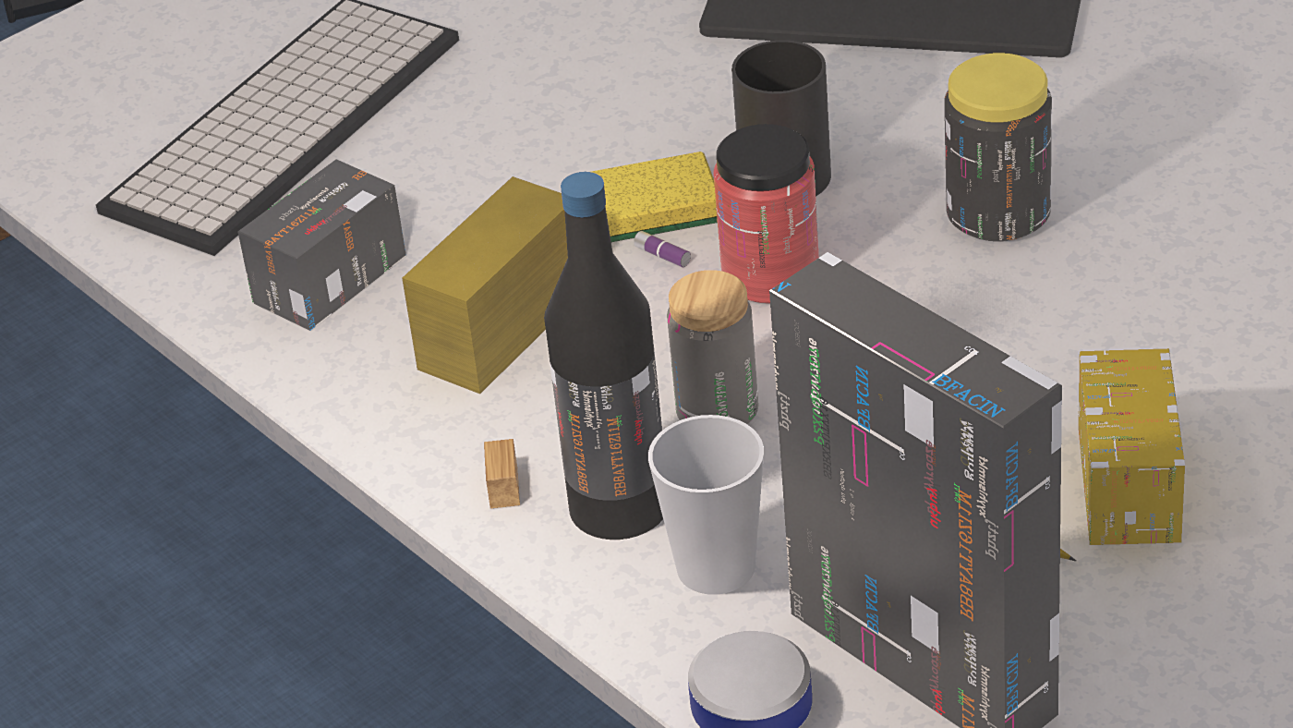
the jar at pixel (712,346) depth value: 2.28 meters
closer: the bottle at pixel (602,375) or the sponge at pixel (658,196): the bottle
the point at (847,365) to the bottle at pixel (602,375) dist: 0.25 meters
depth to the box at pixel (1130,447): 2.18 meters
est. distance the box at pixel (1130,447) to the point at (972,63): 0.42 meters
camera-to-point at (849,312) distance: 1.97 meters
